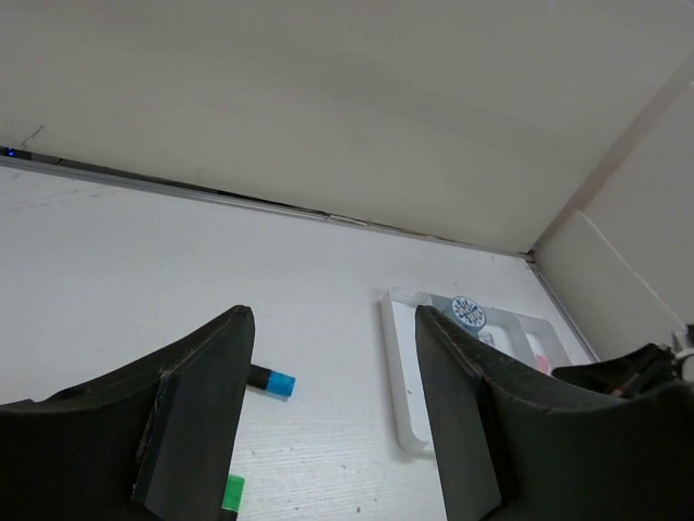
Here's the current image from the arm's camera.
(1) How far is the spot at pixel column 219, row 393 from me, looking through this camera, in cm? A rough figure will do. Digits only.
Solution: 11
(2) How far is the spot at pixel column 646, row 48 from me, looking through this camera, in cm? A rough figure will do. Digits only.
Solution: 74
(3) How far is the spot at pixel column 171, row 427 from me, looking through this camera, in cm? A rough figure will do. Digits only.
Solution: 8
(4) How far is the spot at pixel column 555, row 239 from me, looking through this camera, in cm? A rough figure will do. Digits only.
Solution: 104
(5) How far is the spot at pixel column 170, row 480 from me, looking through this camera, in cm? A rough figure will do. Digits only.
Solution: 8
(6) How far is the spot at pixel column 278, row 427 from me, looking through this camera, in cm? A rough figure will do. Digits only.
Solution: 49
